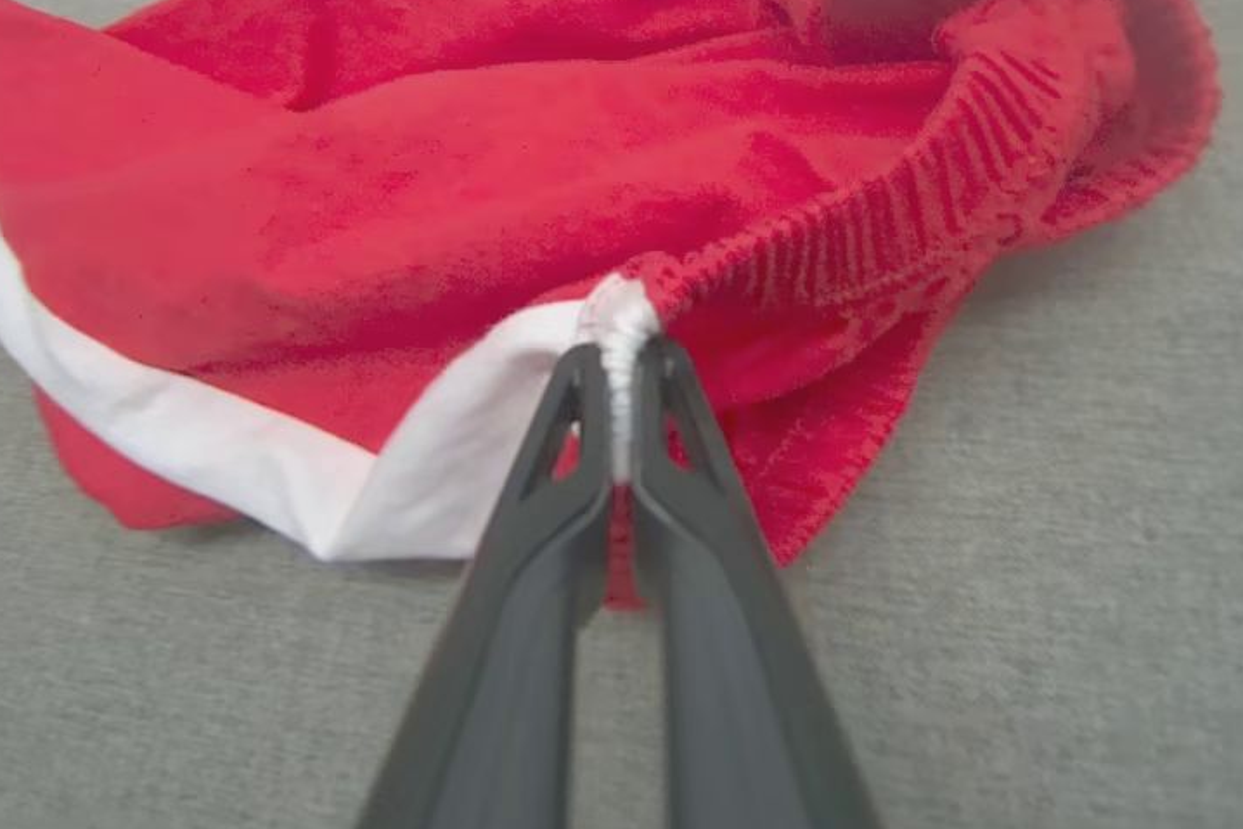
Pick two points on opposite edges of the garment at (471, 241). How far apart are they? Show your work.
Real size ~ 22.4 cm
Edges: (5, 345), (1215, 76)
Apparent size = sqrt((1215 - 5)**2 + (345 - 76)**2) = 1240 px
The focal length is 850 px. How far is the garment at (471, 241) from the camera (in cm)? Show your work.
Depth = focal length * real size / apparent size = 850 * 22.4 / 1240 = 15.4 cm
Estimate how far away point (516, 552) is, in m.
0.073
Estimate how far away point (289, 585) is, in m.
0.157
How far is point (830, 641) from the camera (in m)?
0.128
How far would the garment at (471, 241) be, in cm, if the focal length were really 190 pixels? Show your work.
Depth = focal length * real size / apparent size = 190 * 22.4 / 1240 = 3.4 cm
